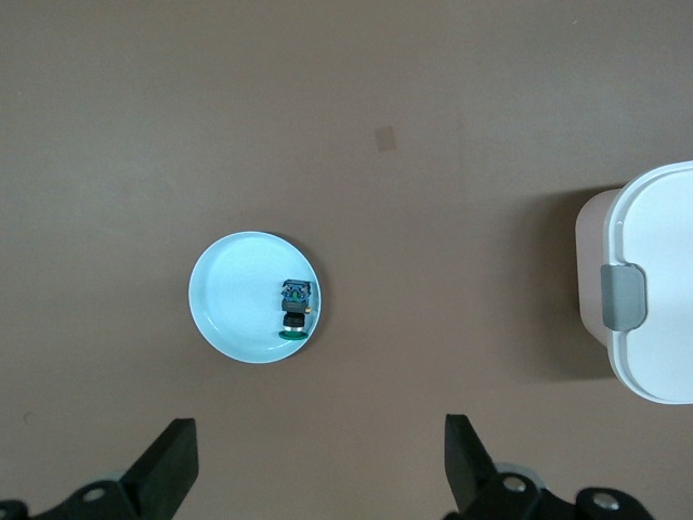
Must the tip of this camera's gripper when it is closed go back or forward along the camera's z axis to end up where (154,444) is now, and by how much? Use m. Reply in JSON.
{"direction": "back", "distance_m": 0.036}

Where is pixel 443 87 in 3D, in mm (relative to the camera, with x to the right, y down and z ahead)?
(118, -224, 526)

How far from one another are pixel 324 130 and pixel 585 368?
0.475m

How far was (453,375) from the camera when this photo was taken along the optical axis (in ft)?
1.916

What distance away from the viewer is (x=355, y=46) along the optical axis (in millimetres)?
527

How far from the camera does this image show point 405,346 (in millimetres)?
583

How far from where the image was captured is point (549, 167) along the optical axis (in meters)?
0.530

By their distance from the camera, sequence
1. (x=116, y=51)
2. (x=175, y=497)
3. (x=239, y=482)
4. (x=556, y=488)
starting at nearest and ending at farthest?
(x=175, y=497) → (x=116, y=51) → (x=556, y=488) → (x=239, y=482)

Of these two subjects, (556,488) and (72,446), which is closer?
(556,488)

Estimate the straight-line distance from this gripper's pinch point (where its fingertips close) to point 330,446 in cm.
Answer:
49.8

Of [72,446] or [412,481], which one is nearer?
[412,481]

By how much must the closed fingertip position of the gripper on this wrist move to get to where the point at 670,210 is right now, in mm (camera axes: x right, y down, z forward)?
(306, -112, 218)

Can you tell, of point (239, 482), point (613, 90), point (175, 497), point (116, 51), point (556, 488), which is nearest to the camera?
point (175, 497)

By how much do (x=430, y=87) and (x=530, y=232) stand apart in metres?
0.226

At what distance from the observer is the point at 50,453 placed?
0.659 m

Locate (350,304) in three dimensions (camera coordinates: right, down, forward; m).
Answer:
(0.000, 0.055, 0.581)

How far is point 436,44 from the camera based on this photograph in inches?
20.44

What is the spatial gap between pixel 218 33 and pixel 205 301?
35.8cm

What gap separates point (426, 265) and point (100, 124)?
1.592 ft

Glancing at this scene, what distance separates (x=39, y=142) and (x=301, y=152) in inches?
14.66

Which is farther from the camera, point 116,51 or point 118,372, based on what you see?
point 118,372

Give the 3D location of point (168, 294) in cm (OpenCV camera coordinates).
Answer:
(-26.1, 4.2, 60.1)

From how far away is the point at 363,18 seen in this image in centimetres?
52.2

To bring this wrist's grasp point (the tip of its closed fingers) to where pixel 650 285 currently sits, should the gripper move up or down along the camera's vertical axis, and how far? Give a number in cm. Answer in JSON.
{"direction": "up", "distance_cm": 4.3}

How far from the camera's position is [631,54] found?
0.503m

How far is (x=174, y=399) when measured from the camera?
2.055ft

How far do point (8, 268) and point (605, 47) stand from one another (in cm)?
86.6
